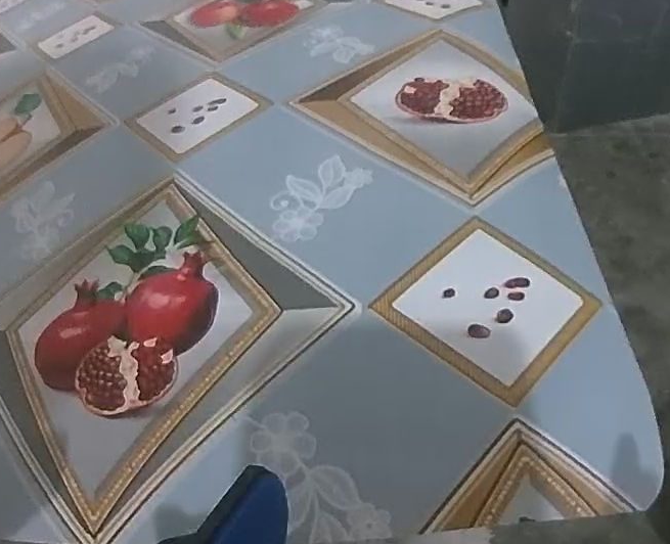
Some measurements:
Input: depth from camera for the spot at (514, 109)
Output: 32.6 centimetres.
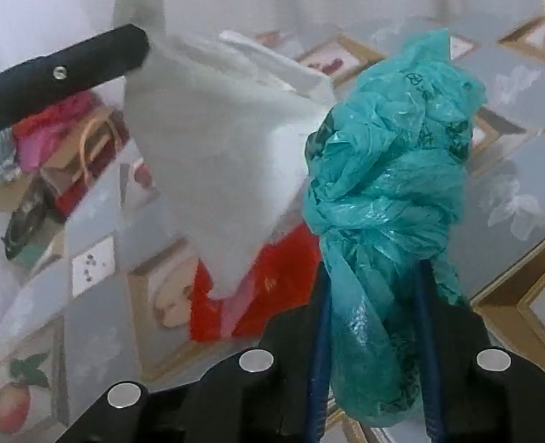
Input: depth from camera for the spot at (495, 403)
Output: 6.6 centimetres.
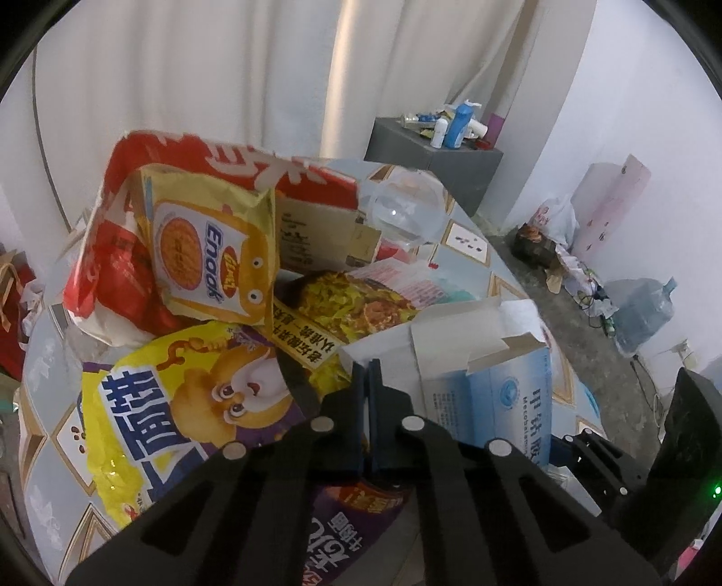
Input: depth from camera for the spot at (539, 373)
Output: 11.8 centimetres.
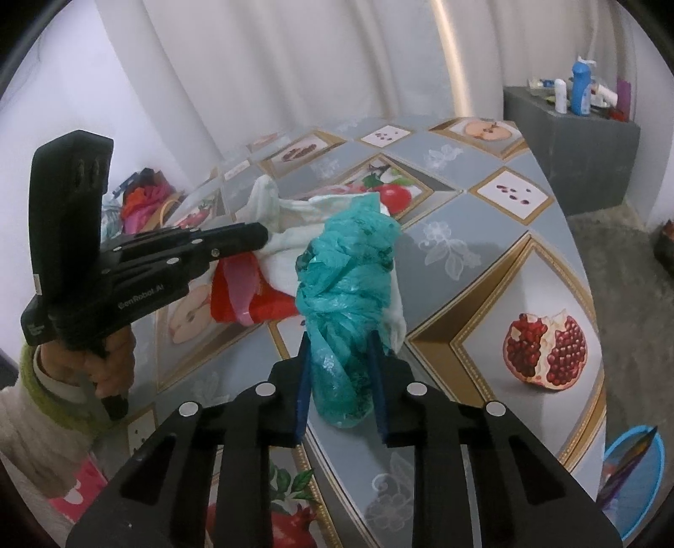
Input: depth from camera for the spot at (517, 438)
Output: 5.0 centimetres.
